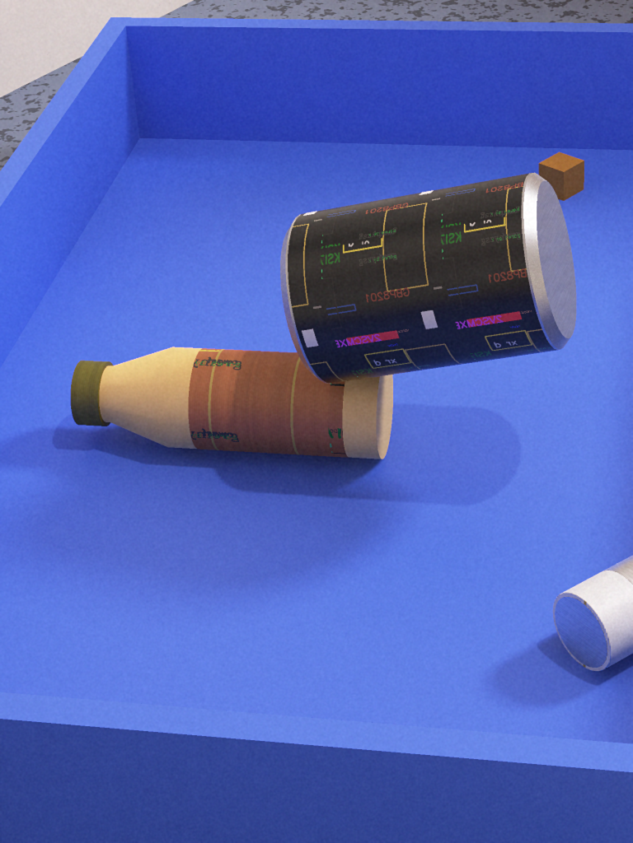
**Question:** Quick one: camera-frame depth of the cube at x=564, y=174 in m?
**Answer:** 1.073 m

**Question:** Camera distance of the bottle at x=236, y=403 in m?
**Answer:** 0.866 m

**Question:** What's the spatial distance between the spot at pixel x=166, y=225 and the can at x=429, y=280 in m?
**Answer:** 0.328 m

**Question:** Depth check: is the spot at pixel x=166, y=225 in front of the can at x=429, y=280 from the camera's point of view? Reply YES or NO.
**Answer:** NO

